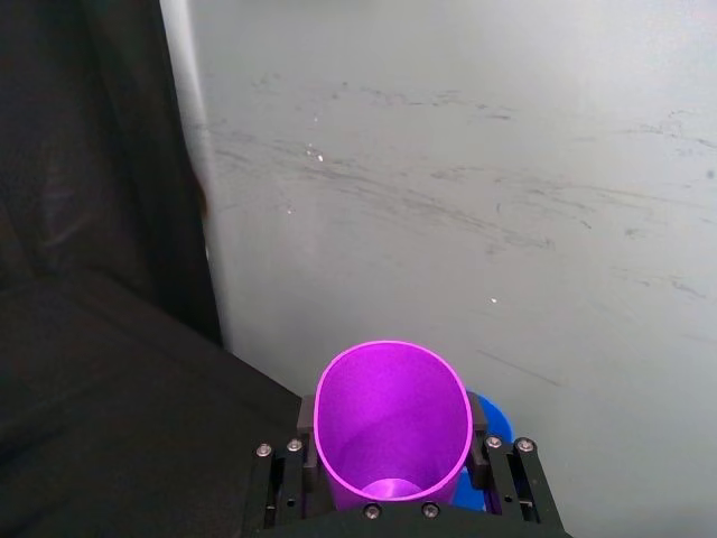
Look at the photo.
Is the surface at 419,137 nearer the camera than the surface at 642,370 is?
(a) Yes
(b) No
b
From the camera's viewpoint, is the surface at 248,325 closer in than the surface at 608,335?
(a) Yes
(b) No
b
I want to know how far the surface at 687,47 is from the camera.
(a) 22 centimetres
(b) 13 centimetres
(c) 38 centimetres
c
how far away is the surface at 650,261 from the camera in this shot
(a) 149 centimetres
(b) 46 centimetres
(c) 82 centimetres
b
